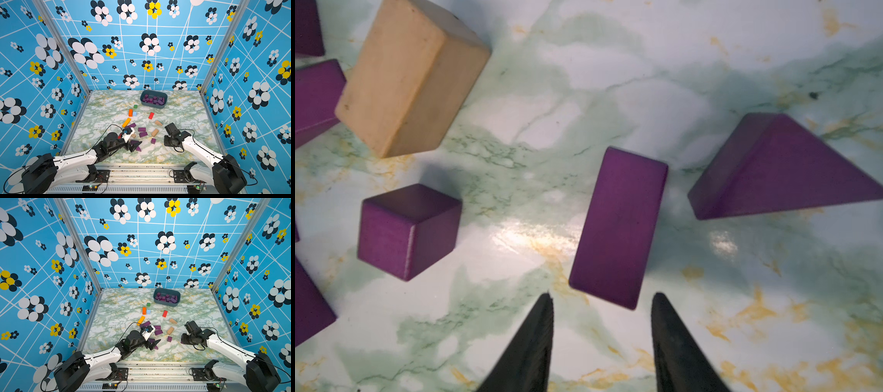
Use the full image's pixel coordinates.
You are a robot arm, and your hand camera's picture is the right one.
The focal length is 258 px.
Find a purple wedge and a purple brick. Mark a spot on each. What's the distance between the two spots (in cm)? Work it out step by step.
Purple wedge: at (771, 170), depth: about 8.4 cm
Purple brick: at (619, 226), depth: about 11.2 cm
Gap in the image plane: about 5.2 cm
Depth gap = 11.2 - 8.4 = 2.8 cm
Total distance = sqrt(gap in the image plane^2 + depth gap^2) = sqrt(5.2^2 + 2.8^2) = 5.9 cm
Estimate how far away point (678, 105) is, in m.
0.11
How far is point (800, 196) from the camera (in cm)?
8.4
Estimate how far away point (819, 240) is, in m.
0.11
